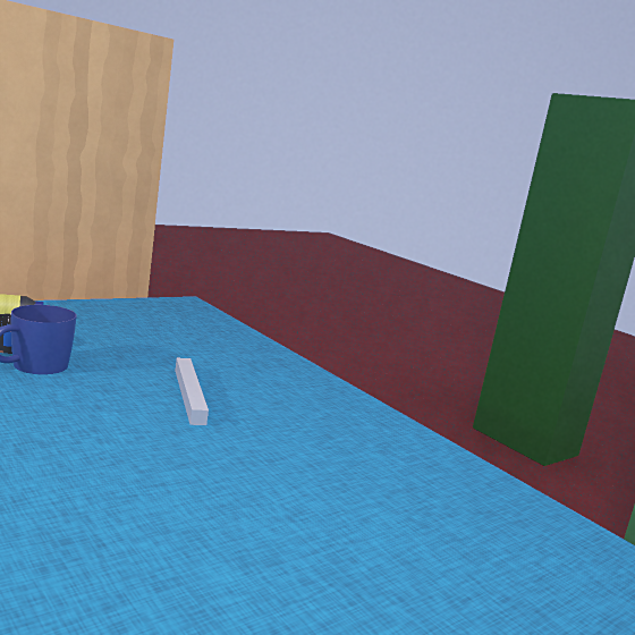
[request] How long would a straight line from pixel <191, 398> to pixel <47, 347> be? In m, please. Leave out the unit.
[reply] 0.231
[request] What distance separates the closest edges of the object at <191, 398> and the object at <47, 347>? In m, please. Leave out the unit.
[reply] 0.161
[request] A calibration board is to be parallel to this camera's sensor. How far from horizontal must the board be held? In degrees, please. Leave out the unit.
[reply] 75
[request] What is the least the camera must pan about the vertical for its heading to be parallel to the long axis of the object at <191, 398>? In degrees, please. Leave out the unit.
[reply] 19
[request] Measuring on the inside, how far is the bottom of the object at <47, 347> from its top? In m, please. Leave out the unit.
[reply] 0.081
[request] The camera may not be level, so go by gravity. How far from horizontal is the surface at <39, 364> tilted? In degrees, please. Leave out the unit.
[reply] 83
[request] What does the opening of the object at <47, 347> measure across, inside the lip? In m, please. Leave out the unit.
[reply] 0.089
